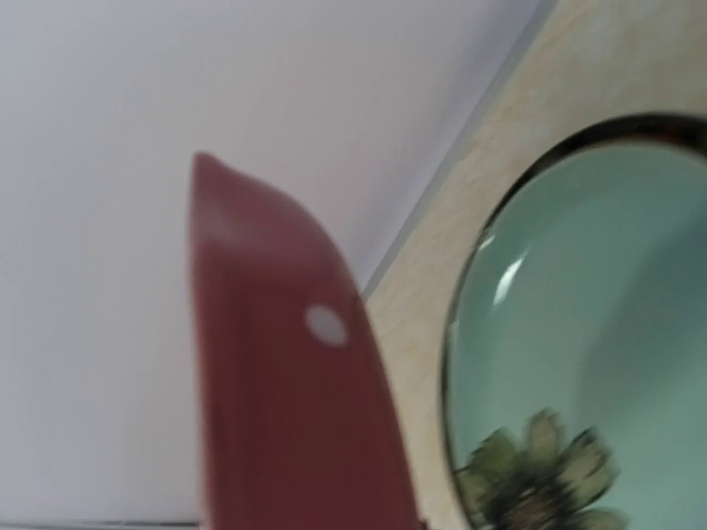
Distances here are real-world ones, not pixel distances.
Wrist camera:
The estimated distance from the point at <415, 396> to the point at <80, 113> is 13.0 inches.
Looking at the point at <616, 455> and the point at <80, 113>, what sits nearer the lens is the point at <616, 455>.
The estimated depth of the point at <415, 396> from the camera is 16.8 inches.
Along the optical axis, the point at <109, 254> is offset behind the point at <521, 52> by 4.0 inches.
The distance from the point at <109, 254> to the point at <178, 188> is 3.9 inches.
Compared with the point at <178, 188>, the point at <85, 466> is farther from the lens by 12.5 inches.
